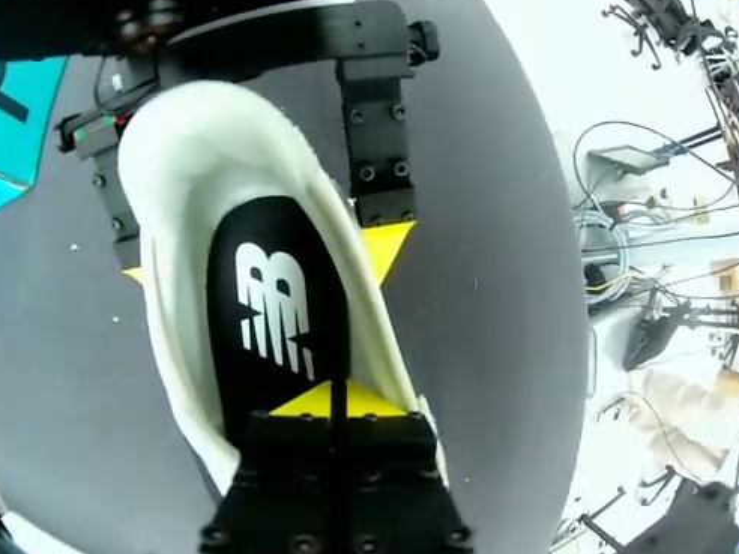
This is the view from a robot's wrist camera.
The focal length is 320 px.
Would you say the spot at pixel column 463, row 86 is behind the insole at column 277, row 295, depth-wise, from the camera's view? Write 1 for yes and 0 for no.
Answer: 1
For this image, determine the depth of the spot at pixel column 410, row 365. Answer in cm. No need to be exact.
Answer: About 17 centimeters
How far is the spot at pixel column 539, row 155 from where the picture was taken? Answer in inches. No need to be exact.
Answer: About 8 inches
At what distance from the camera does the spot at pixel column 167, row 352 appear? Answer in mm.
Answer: About 81 millimeters
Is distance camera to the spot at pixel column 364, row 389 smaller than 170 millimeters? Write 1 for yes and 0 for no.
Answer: 1
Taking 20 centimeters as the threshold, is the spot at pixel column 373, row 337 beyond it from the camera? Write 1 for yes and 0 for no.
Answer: 0
